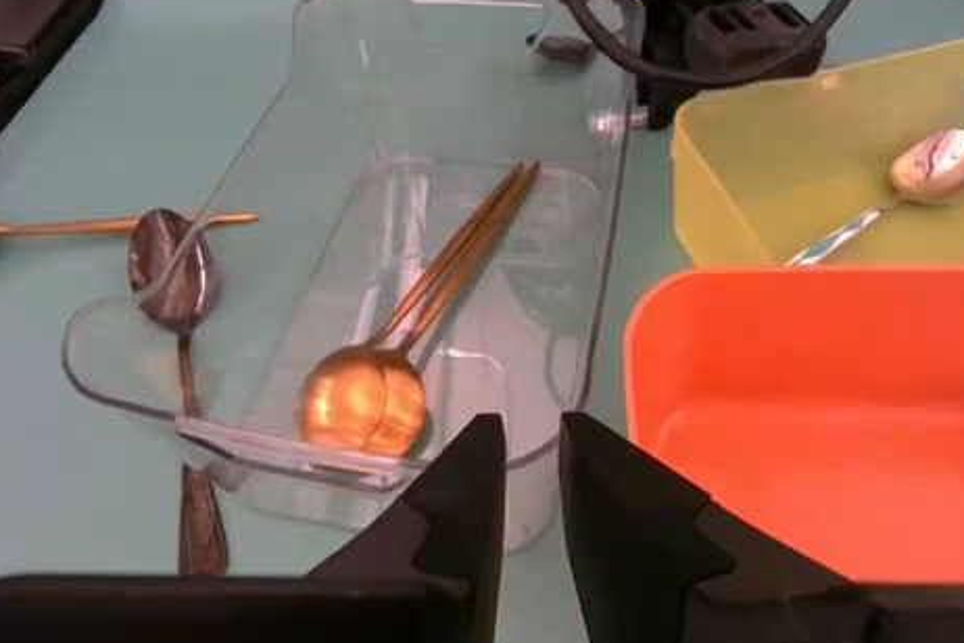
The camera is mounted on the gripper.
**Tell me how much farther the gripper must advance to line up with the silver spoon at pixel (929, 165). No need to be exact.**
Approximately 25 cm

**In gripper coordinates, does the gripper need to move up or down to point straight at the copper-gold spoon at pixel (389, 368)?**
Down

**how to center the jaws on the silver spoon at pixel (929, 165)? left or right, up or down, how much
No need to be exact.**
22 cm to the right and 1 cm up

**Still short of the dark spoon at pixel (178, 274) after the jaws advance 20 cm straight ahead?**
Yes

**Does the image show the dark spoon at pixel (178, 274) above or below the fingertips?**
Above

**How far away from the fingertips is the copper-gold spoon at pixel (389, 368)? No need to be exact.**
Approximately 19 cm

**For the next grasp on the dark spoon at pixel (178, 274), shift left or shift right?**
Left

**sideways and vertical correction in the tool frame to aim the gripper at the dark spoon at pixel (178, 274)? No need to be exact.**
16 cm to the left and 4 cm down

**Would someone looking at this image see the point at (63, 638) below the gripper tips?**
Yes

